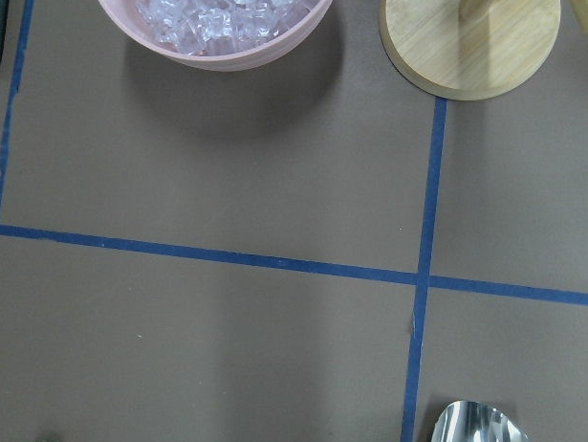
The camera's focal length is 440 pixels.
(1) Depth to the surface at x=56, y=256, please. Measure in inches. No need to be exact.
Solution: 16 in
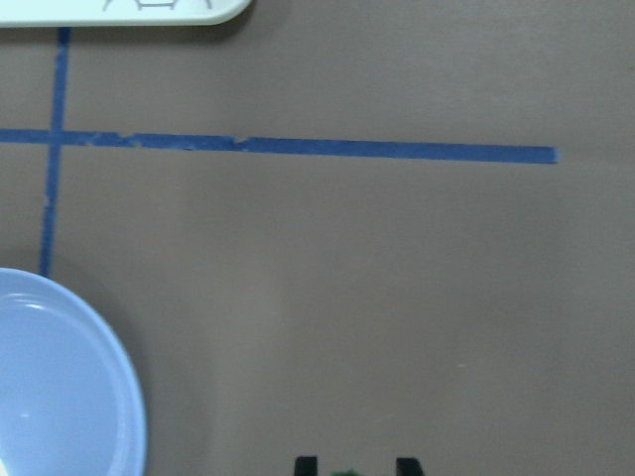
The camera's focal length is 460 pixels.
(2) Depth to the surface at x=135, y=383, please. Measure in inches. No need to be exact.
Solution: 11 in
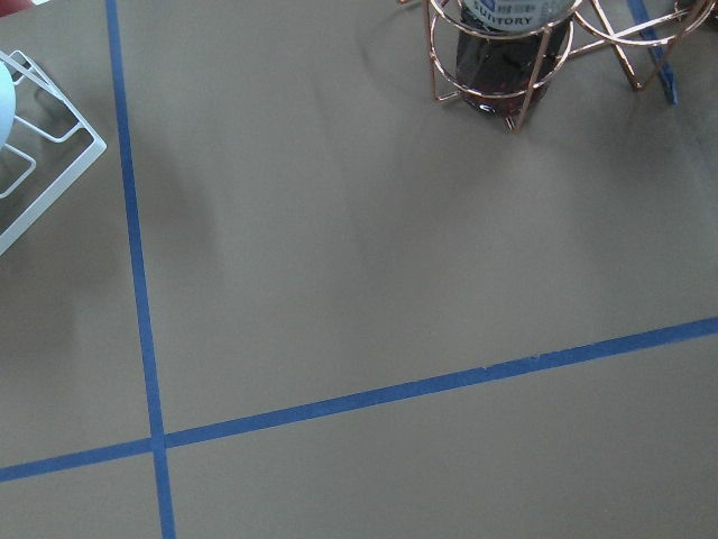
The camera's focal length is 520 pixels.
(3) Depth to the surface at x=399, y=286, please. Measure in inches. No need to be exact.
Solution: 14 in
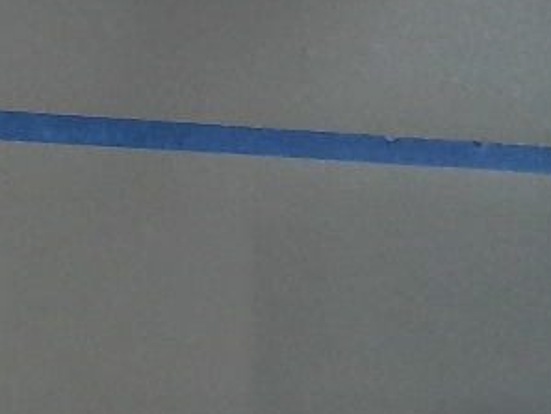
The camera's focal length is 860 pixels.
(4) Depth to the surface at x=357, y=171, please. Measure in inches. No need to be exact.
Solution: 12 in
